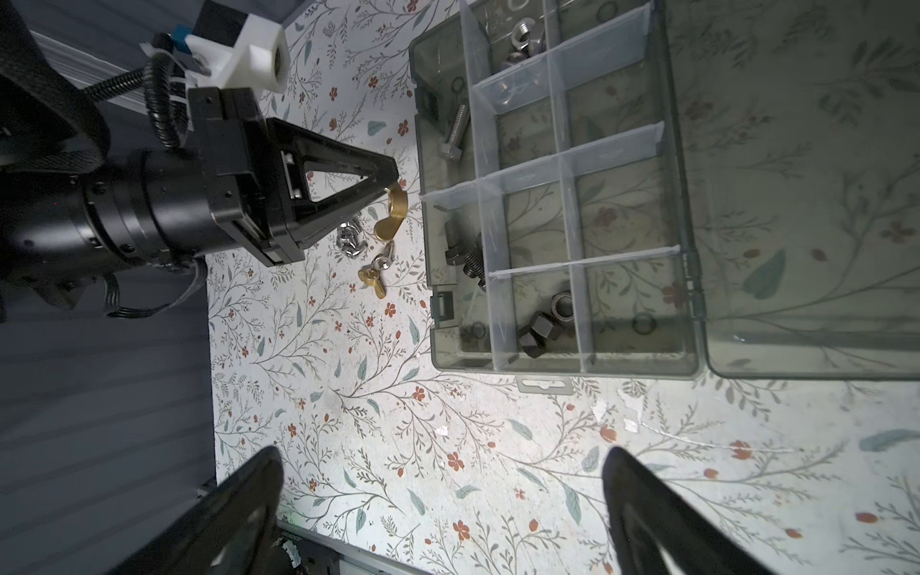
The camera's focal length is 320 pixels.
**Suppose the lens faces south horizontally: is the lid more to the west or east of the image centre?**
west

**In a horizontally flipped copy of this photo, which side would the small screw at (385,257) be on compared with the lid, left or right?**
right

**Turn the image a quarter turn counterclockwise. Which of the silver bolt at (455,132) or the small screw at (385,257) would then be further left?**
the silver bolt

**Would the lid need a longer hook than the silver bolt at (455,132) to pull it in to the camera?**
no

